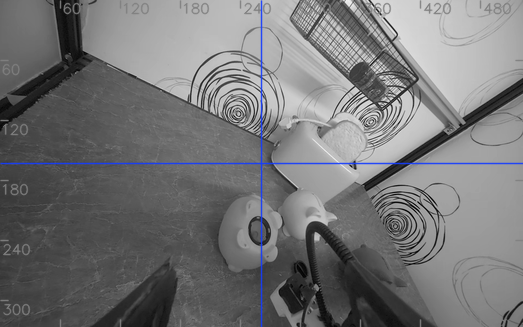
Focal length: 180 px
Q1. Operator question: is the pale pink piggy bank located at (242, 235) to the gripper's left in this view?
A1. Yep.

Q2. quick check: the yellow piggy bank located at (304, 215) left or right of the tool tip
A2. right

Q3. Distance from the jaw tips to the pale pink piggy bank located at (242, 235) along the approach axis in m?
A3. 0.141

